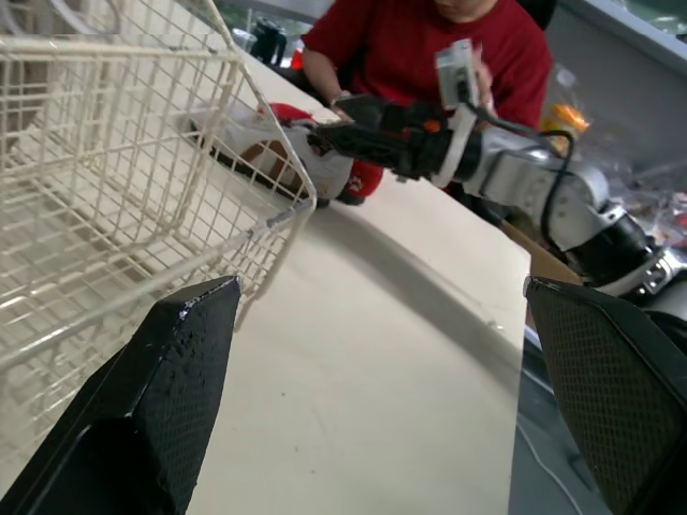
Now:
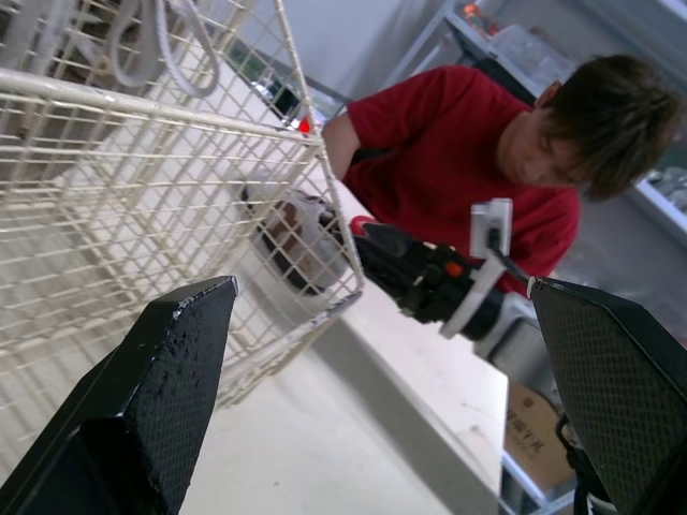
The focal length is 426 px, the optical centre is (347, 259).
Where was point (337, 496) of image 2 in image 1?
[343, 396]
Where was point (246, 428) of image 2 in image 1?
[243, 348]
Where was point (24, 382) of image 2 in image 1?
[21, 332]
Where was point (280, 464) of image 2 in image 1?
[281, 374]
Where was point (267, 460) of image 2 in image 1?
[268, 373]
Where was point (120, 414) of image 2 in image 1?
on the gripper
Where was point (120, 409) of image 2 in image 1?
on the gripper
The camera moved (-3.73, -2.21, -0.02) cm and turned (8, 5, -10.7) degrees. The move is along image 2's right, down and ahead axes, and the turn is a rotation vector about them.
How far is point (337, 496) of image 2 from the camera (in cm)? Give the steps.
In image 1: (343, 396)
Lens distortion: small
Corrected for the turn = (343, 396) rotated by (-8, -5, 10.7) degrees = (272, 459)
Disparity in x = 272 − 337 = -65 px
Pixels from centre = 272 − 347 = -75 px
Depth = (focal length × move right − pixels from centre × move ahead) ÷ disparity = (426 × (-3.73) − (-75) × (-0.02)) ÷ (-65) = (-1588.98 − 1.5) ÷ (-65) = -1590.48 ÷ (-65) = 24.5 cm
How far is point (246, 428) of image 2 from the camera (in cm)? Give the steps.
In image 1: (243, 348)
Lens distortion: small
Corrected for the turn = (243, 348) rotated by (-8, -5, 10.7) degrees = (176, 389)
Disparity in x = 176 − 246 = -70 px
Pixels from centre = 176 − 347 = -171 px
Depth = (focal length × move right − pixels from centre × move ahead) ÷ disparity = (426 × (-3.73) − (-171) × (-0.02)) ÷ (-70) = (-1588.98 − 3.42) ÷ (-70) = -1592.4 ÷ (-70) = 22.7 cm
